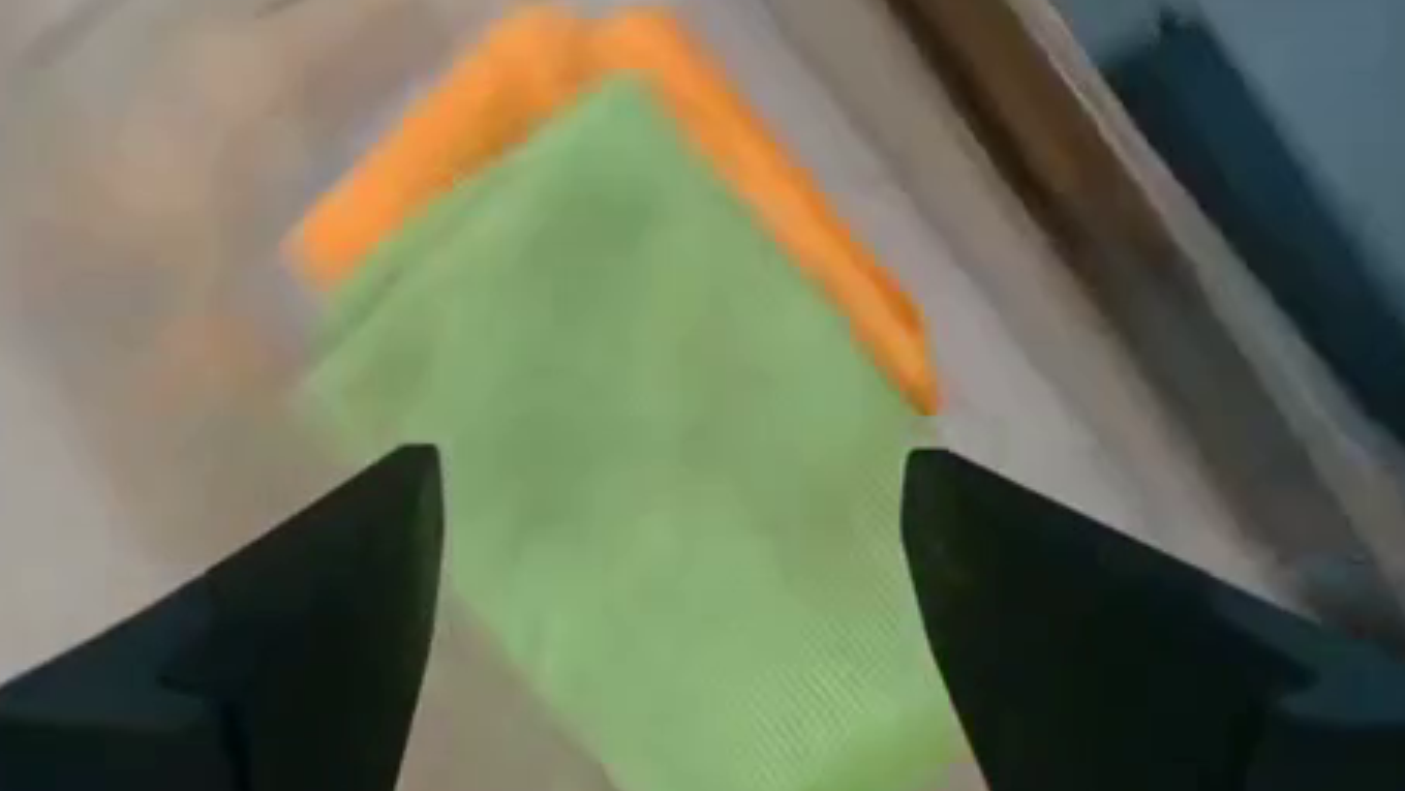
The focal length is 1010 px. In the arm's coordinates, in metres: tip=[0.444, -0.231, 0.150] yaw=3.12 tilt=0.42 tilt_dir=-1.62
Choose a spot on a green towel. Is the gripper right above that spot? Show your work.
Green towel: pixel (649, 442)
Spot straight below the gripper: (648, 449)
Error right in the image: about 0.000 m
Error up in the image: about 0.002 m
Image right, in the arm's axes = (cos(yaw), sin(yaw)) = (cos(3.12), sin(3.12)) = (-1.000, 0.022)
Image up, in the arm's axes = (-sin(yaw), cos(yaw)) = (-0.022, -1.000)
Move = error right * image right + error up * image up = 0.000 * (-1.000, 0.022) + 0.002 * (-0.022, -1.000) = (0.000, -0.002) m
Target = tip + move = (0.444, -0.231) + (0.000, -0.002) = (0.444, -0.233) m
Length of the move = sqrt(0.000^2 + (-0.002)^2) = 0.002 m
Lined up (within 0.02 m)? 0.002 < 0.02, so yes
